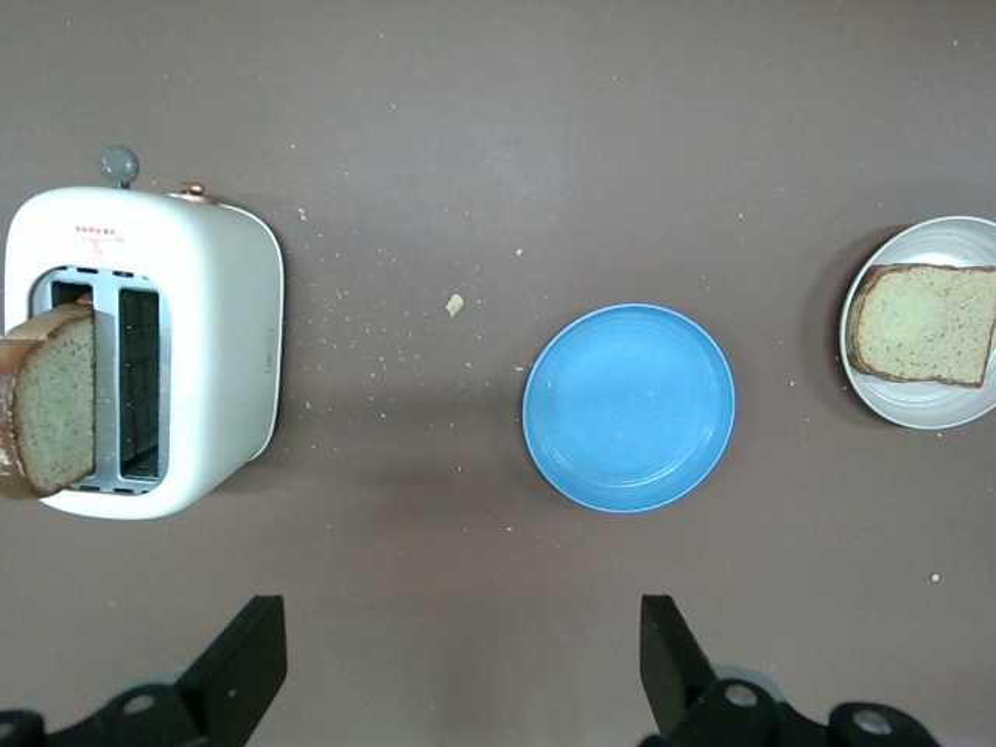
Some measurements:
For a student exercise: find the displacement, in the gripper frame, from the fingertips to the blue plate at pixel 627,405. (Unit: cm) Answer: Right: 12.8 cm; up: 0.2 cm; forward: 41.2 cm
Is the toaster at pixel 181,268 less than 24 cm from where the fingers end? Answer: No
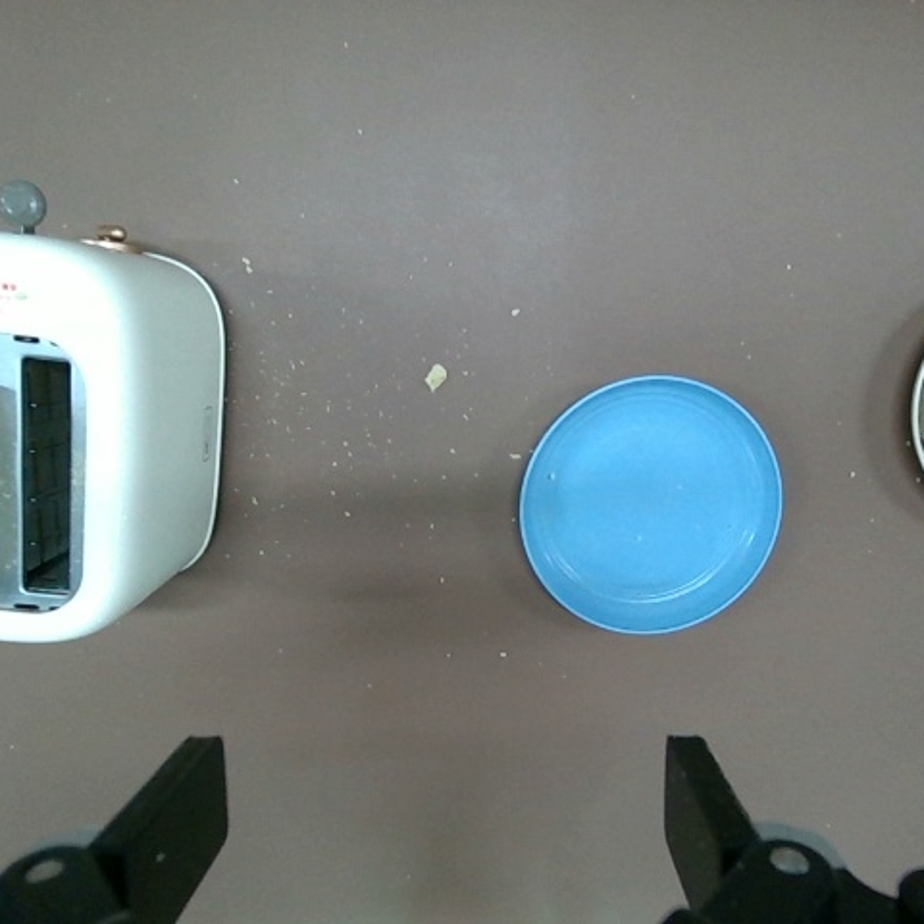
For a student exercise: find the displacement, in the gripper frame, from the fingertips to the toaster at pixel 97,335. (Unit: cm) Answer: Left: 19.6 cm; up: 11.2 cm; forward: 22.9 cm
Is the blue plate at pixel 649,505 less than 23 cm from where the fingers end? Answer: No
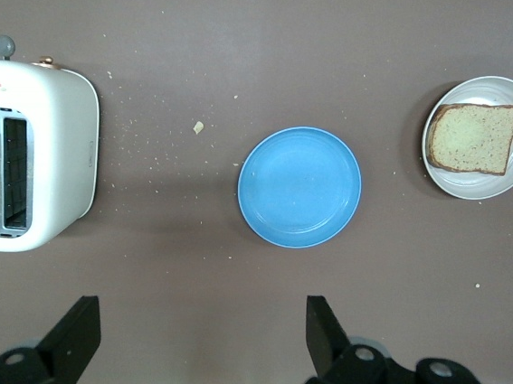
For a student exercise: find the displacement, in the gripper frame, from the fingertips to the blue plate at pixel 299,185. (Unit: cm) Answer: Right: 12.8 cm; up: 0.2 cm; forward: 41.2 cm
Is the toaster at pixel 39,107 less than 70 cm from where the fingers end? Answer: Yes
